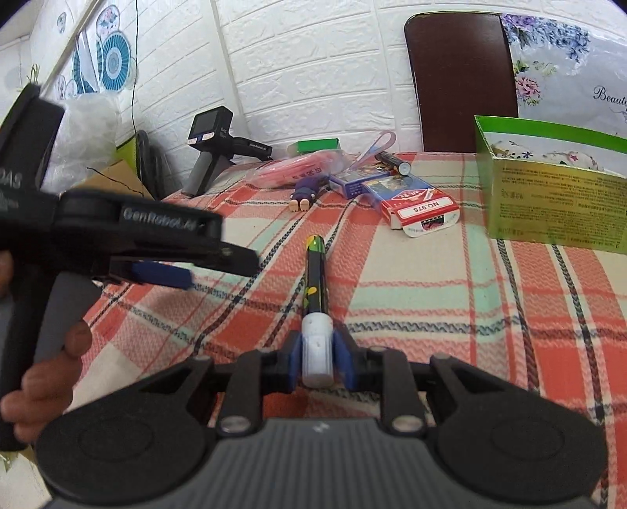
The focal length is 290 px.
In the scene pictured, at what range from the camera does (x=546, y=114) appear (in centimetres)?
31.2

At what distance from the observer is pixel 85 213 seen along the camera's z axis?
8.7 centimetres

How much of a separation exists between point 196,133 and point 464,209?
49.2 centimetres

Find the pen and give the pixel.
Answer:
[316,281]

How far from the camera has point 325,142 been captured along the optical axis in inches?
15.49

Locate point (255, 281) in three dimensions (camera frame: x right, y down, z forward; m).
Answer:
(-0.054, 0.009, 0.234)

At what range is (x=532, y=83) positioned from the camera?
0.293 metres

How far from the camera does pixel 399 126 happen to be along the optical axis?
1.529 feet

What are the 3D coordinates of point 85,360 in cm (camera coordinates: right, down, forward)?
(-20.7, 7.9, 18.5)

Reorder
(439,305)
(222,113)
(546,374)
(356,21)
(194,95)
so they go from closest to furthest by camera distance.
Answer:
(546,374), (439,305), (356,21), (222,113), (194,95)

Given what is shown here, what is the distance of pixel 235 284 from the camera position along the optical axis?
0.771 ft

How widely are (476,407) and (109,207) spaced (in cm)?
14.2

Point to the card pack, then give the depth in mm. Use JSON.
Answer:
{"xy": [421, 208], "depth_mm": 235}

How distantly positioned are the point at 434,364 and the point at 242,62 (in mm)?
649

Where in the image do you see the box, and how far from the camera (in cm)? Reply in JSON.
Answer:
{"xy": [557, 203], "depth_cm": 16.0}

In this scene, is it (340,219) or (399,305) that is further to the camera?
(340,219)

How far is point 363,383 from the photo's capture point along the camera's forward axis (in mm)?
93

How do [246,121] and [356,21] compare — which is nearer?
[356,21]

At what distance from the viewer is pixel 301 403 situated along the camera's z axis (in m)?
0.134

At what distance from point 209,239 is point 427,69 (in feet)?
1.497
